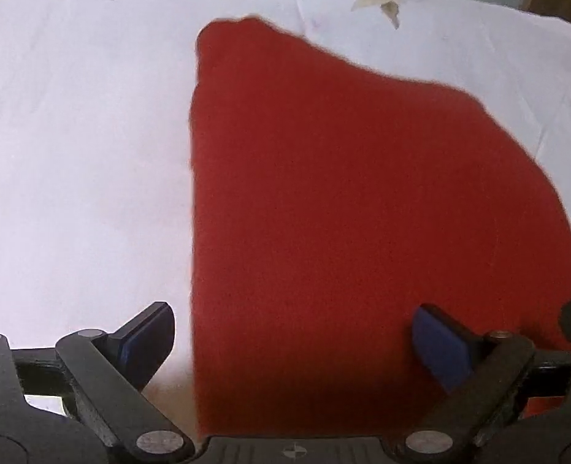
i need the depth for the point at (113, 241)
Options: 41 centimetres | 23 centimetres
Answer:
23 centimetres
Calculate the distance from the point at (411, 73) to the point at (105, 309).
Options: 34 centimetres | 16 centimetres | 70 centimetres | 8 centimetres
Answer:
34 centimetres
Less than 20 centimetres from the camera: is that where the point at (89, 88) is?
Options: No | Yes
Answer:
No
